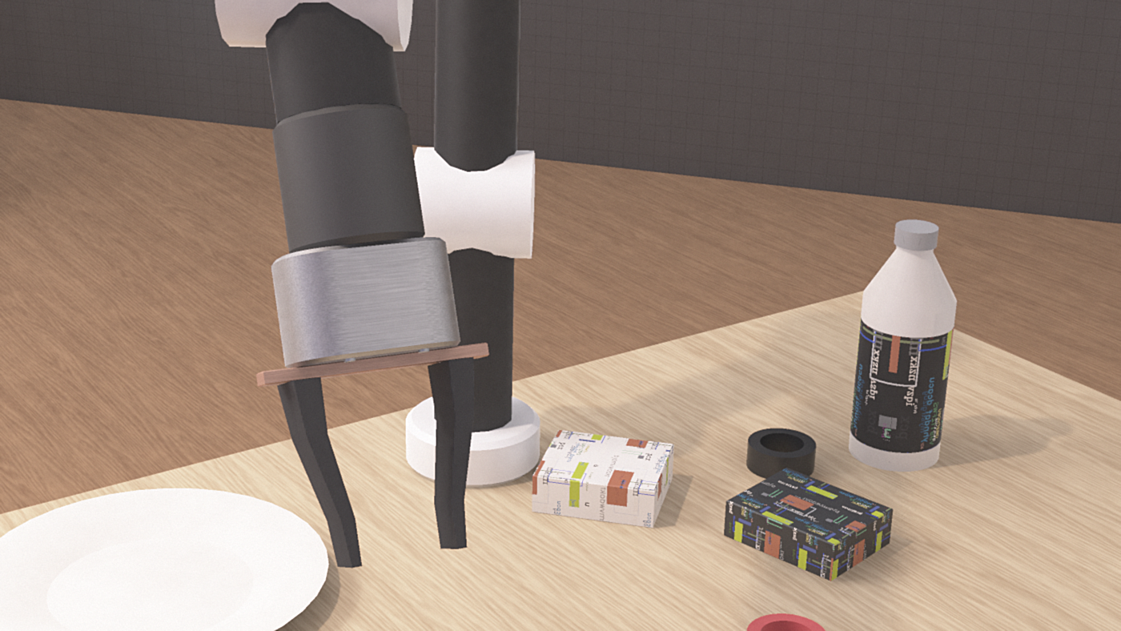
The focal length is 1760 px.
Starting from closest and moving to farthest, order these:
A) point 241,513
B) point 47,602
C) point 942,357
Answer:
point 47,602 → point 241,513 → point 942,357

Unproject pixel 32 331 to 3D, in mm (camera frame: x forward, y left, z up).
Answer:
(3156, 948, -28)

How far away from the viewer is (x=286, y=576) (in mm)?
1100

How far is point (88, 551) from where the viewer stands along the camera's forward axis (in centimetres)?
113.5

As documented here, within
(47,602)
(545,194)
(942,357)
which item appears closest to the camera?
(47,602)

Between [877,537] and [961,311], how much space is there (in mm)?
2270

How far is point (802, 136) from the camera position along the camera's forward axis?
4016mm

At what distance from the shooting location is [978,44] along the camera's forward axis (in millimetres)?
3828

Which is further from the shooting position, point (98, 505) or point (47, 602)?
point (98, 505)

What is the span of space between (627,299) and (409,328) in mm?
2613

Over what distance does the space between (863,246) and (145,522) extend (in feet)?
8.873

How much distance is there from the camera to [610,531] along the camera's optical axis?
1.187 meters

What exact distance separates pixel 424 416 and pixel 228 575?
21.1 cm

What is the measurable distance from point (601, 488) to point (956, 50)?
9.423 feet

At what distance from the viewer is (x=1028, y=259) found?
364.4 centimetres

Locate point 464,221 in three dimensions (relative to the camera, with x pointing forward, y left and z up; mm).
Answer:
(1176, 65, 63)

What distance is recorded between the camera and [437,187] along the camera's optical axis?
117.5 centimetres

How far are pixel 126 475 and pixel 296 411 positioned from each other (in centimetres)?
196.8

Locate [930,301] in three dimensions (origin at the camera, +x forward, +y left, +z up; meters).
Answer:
(1.238, -0.261, 0.010)

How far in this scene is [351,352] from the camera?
75.5 cm

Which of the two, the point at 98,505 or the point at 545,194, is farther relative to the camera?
the point at 545,194

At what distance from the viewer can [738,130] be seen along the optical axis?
13.307ft
